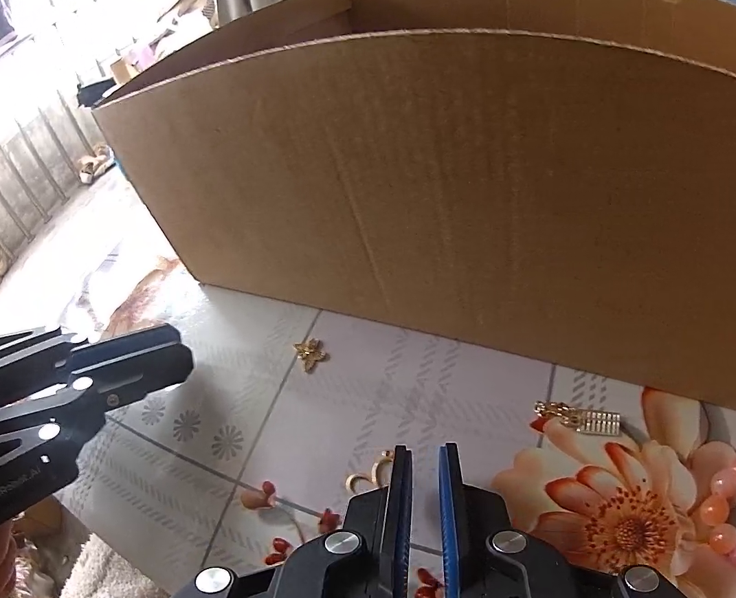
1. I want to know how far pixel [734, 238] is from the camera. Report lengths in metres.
0.07m
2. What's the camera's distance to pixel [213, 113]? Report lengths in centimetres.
11cm
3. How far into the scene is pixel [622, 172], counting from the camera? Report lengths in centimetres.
7cm
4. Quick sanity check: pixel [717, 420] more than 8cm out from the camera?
Yep
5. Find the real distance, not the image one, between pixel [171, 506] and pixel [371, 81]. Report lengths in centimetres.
16cm
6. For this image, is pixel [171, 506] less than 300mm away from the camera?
Yep
